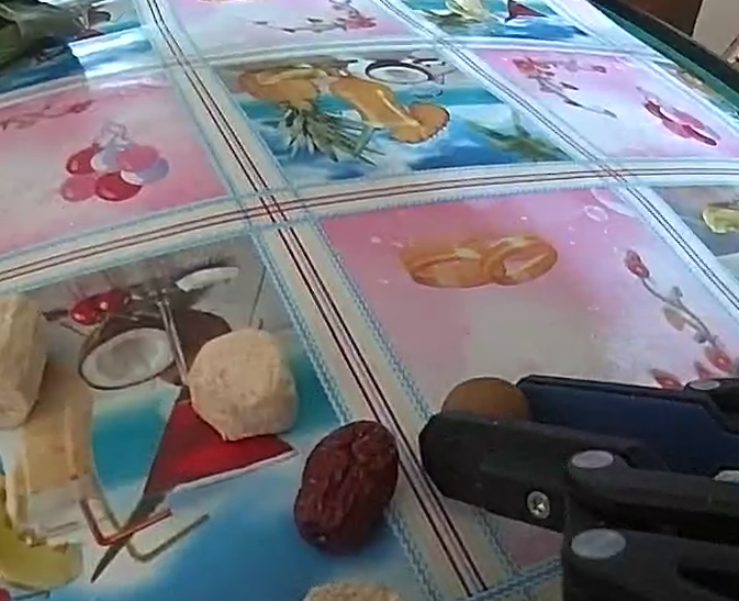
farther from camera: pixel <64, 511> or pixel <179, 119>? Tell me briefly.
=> Of pixel <64, 511> and pixel <179, 119>, the more distant from the viewpoint is pixel <179, 119>.
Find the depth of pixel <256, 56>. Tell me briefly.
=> In camera coordinates, pixel <256, 56> has a depth of 0.329 m.
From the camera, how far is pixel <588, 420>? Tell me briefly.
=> In camera coordinates, pixel <588, 420> has a depth of 0.141 m.
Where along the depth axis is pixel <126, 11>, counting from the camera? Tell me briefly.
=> The distance between the lens and pixel <126, 11> is 0.376 m.
